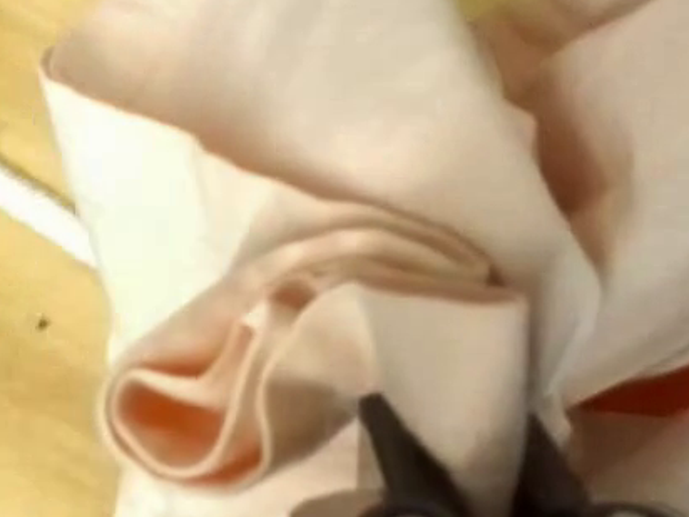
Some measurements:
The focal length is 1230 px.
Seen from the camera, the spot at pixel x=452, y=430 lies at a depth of 15.2 centimetres.
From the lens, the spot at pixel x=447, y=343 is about 15.2 centimetres away.
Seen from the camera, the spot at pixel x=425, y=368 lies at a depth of 15.3 centimetres.
